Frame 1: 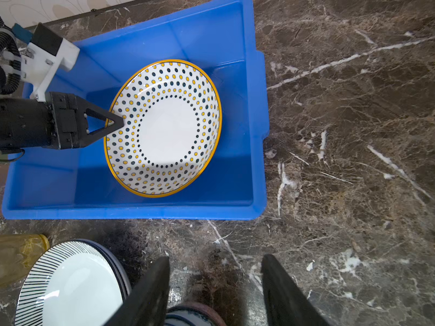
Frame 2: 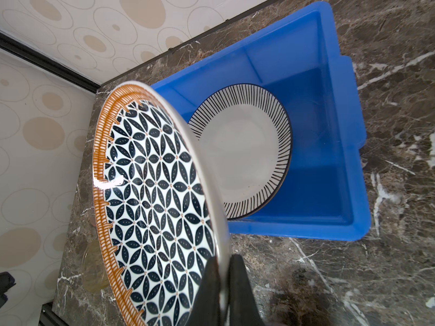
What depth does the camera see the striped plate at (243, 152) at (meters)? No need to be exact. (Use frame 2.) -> 0.30m
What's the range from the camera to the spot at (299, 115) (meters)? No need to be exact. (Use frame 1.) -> 0.27m
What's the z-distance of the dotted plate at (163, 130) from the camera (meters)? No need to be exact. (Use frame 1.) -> 0.30m
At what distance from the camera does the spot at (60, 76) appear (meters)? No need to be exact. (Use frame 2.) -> 0.67m
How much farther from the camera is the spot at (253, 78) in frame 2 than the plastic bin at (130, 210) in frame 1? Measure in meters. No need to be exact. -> 0.10m
